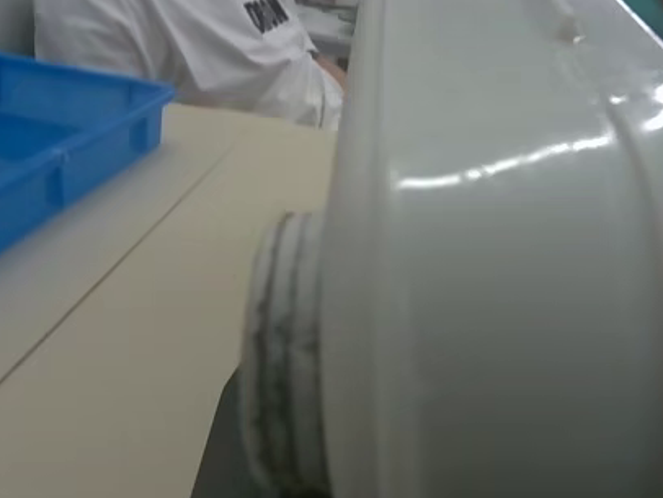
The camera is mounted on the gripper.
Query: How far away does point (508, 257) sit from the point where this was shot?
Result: 0.054 m
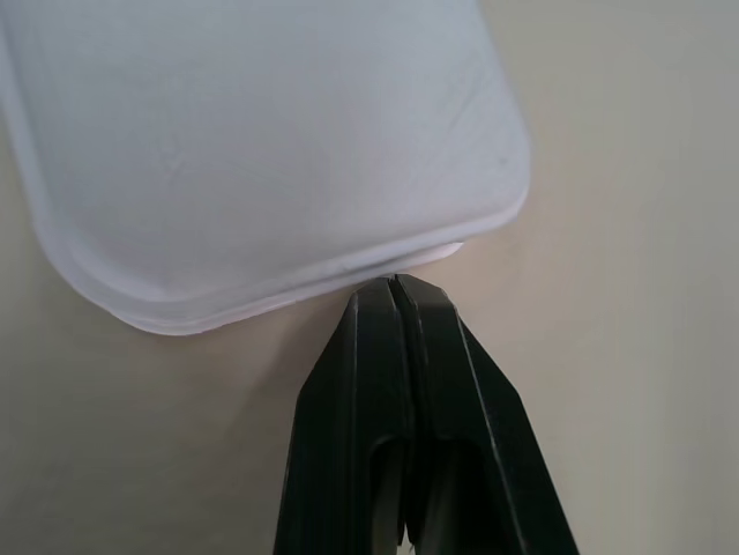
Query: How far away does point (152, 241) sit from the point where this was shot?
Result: 0.079 m
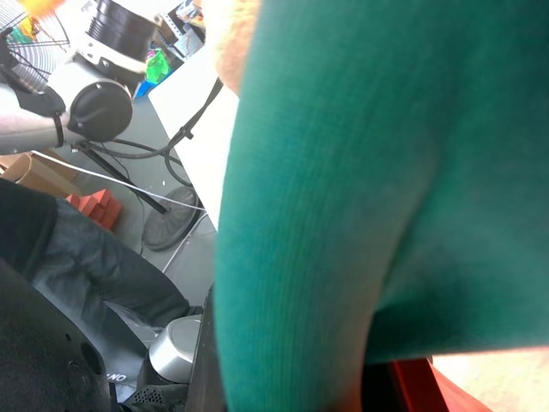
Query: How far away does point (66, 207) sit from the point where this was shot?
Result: 0.724 m
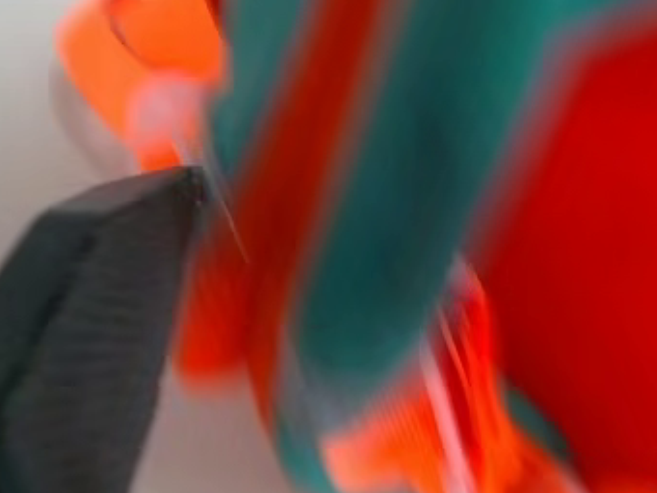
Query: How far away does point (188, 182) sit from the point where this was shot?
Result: 0.090 m
